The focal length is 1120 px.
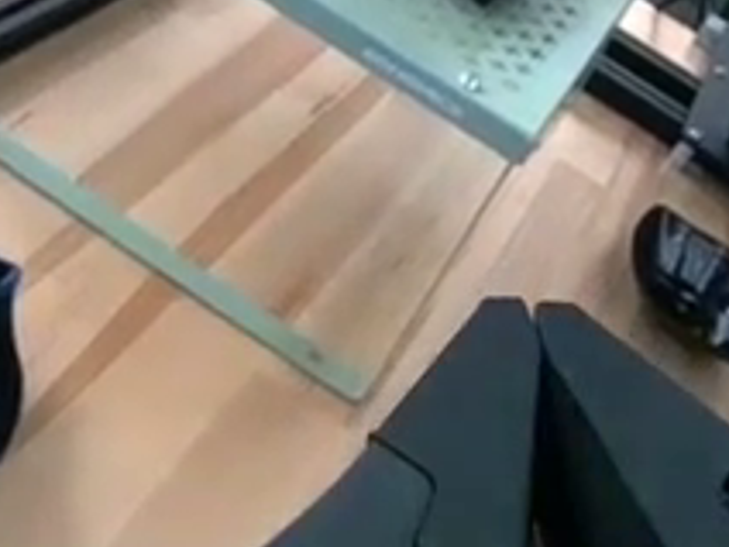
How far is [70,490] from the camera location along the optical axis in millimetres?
397

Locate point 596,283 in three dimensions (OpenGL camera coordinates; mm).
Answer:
(124, -5, -590)

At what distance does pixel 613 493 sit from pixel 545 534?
1.9 cm

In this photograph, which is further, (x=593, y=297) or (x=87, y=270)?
(x=593, y=297)

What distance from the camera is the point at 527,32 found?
1.375 feet

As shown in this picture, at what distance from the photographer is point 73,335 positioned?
440 mm

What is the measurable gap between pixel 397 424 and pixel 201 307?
40.2 cm

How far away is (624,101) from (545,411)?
66.9 cm

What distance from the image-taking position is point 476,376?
86 mm

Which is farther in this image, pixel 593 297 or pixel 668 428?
pixel 593 297

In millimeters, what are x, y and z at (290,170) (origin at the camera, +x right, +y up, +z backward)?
(-36, 52, -557)

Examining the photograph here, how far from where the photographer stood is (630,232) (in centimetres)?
63.5

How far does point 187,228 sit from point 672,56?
1.395 ft

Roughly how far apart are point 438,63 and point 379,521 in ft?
1.070

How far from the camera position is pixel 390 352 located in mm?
498

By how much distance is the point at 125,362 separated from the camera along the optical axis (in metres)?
0.442

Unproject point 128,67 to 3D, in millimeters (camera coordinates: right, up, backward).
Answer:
(-118, 105, -564)

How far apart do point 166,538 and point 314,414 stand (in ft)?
0.277

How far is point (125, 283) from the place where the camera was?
46.7 cm

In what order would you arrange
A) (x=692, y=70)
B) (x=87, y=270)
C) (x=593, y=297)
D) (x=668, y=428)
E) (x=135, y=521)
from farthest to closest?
1. (x=692, y=70)
2. (x=593, y=297)
3. (x=87, y=270)
4. (x=135, y=521)
5. (x=668, y=428)

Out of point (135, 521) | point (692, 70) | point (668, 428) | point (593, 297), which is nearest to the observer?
point (668, 428)

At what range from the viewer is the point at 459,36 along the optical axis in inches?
15.64
